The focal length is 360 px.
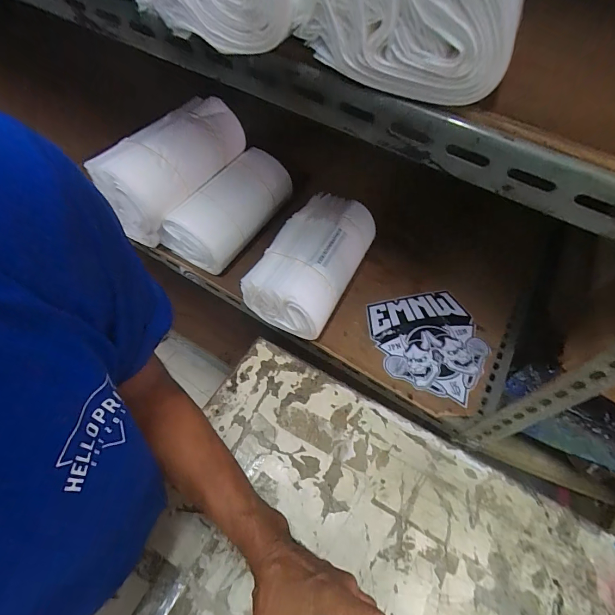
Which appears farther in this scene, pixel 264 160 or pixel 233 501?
pixel 264 160

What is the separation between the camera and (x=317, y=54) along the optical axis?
0.28 m

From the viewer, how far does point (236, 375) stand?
58.9 centimetres

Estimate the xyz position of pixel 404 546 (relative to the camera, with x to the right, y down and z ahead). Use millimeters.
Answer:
(130, 319, 475)

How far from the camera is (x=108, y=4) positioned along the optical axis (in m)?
0.35

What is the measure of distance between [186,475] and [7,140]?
1.029 ft

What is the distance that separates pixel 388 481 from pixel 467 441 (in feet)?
0.45

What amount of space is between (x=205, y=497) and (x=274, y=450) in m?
0.18

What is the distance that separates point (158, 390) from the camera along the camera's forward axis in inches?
14.76

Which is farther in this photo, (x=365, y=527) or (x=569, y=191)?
(x=365, y=527)

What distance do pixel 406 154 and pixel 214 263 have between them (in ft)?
1.33

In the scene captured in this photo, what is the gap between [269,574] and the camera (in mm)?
324

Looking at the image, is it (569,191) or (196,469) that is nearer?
(569,191)

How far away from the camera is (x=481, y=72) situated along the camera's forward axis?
0.795 feet

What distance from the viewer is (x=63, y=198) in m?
0.22

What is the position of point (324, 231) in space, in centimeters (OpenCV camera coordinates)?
(2.9, -12.7, 59.4)

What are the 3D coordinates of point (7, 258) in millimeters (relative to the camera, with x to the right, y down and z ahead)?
(-185, -30, 219)

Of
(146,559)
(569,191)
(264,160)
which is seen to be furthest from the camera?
(264,160)

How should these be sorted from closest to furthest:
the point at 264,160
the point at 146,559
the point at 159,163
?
the point at 146,559
the point at 159,163
the point at 264,160

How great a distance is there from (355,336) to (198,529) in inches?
14.12

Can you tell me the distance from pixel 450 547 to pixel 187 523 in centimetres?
35.2

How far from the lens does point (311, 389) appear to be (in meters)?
0.59

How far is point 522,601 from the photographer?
17.71 inches
